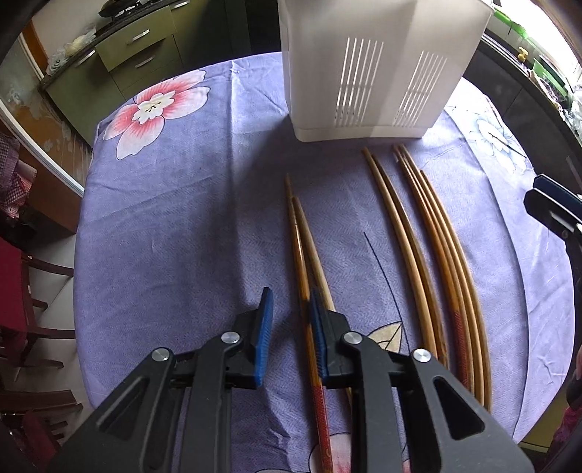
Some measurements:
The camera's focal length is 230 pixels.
Who's closer to the camera, pixel 310,381 or pixel 408,263? pixel 310,381
Am I right that pixel 267,400 is closer to the camera than pixel 317,173, or not? Return a boolean. true
In three-dimensional space, how far apart are pixel 370,143 and pixel 317,173 in cm? 6.1 cm
Find the distance between pixel 398,242 and the camera. (Unit: cm) 14.8 cm
